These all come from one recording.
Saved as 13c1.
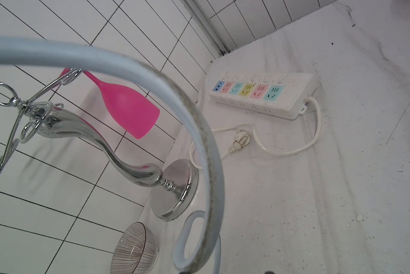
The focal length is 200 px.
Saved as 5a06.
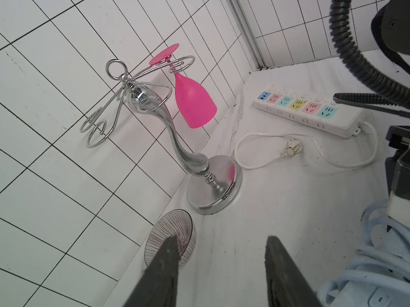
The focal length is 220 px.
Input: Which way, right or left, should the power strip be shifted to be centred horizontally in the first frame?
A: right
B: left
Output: B
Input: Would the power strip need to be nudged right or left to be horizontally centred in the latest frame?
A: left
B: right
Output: A
